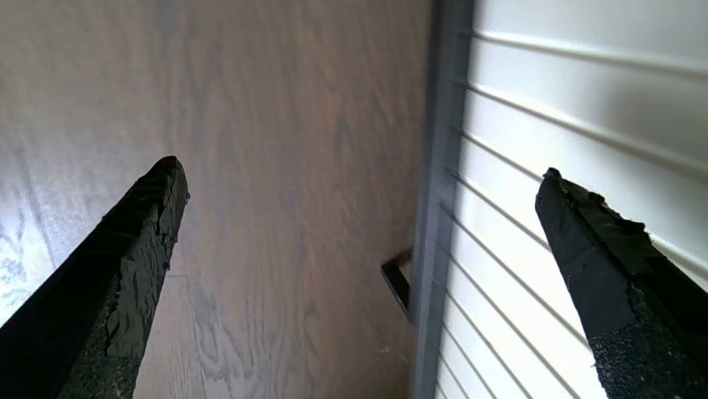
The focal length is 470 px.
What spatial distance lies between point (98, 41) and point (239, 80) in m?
0.13

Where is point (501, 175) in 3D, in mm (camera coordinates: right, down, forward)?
(93, -15, 302)

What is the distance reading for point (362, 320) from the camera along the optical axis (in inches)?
23.70

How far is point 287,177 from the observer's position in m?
0.50

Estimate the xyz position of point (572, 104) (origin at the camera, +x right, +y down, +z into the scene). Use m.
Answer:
(0.105, -0.045, 0.232)

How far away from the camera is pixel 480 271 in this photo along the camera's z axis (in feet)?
1.12

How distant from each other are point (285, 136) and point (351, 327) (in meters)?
0.27

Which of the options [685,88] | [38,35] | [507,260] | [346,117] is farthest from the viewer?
[346,117]

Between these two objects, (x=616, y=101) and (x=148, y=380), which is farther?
(x=148, y=380)

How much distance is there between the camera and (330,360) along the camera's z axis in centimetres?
61.3

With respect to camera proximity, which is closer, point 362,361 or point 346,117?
point 346,117

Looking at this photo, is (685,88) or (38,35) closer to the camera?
(685,88)

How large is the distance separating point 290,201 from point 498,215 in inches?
10.30

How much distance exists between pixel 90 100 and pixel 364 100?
266 mm

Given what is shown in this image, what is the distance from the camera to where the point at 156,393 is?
0.56 metres

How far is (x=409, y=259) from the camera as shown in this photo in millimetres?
581

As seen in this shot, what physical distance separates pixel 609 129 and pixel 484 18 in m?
0.13

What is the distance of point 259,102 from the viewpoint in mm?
463

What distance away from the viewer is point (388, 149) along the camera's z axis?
0.52 metres

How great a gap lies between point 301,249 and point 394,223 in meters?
0.12

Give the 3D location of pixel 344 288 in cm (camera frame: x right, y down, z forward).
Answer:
(-1.2, 11.0, 57.5)

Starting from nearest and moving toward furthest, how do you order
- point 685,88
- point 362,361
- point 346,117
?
1. point 685,88
2. point 346,117
3. point 362,361

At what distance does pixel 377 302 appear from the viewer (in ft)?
1.96
